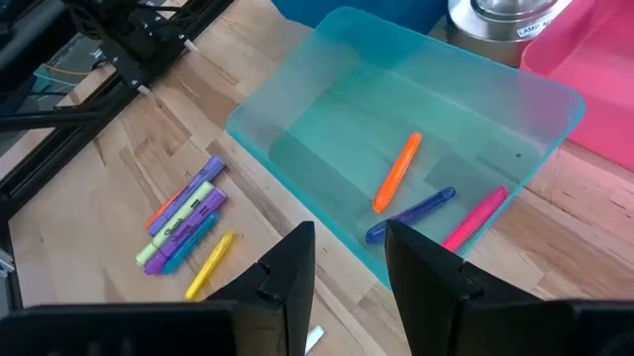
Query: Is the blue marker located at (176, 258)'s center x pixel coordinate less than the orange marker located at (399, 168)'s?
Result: yes
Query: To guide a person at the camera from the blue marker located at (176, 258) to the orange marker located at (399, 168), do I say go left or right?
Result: right
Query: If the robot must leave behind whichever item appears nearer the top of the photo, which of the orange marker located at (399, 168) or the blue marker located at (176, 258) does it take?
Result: the blue marker
